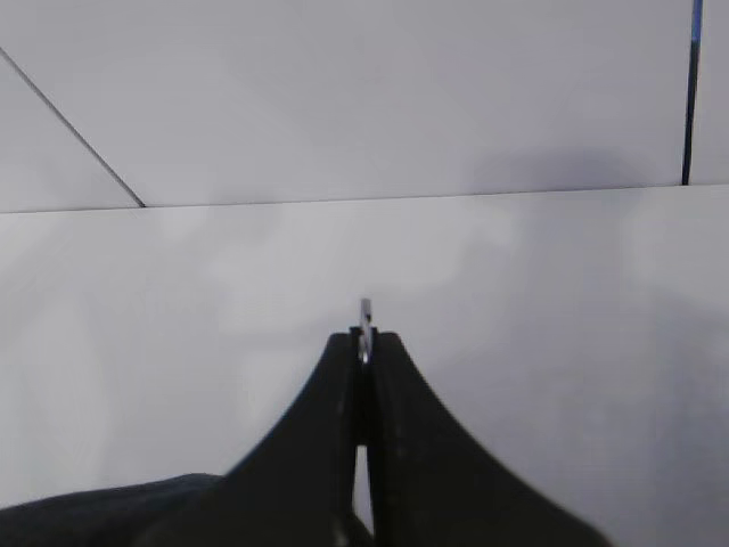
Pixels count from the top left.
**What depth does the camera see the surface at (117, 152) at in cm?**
Close to 43 centimetres.

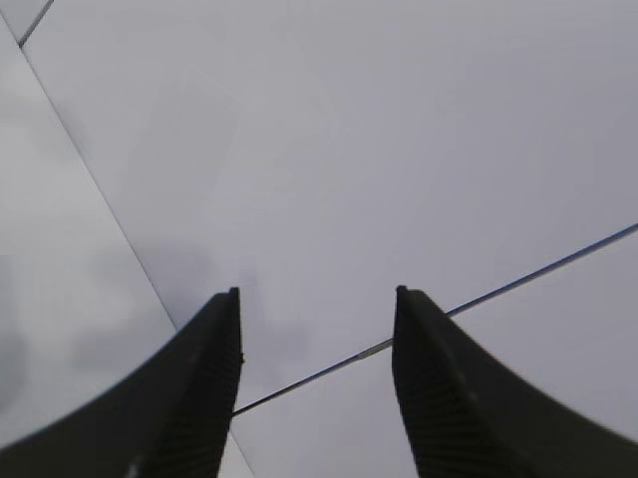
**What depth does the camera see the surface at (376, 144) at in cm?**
Close to 34 centimetres.

